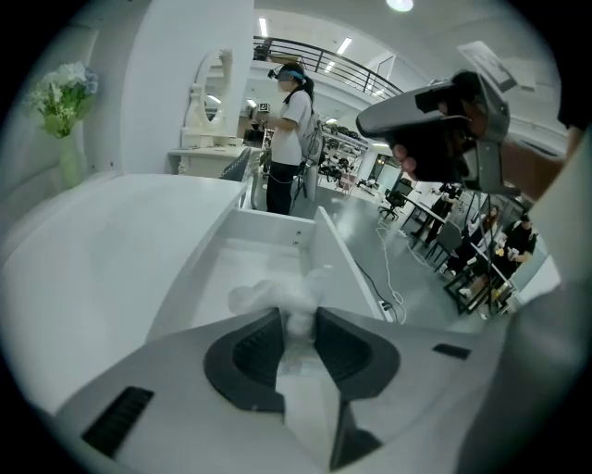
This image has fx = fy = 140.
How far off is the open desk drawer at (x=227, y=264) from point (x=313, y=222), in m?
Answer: 0.211 meters.
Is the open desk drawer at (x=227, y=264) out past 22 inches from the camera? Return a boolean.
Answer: False
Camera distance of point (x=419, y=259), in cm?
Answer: 186.8 centimeters.
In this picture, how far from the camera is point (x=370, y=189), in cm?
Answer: 488.3 centimeters.
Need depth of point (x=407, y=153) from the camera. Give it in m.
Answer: 0.114 meters.
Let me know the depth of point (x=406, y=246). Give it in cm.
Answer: 212.0 centimeters.
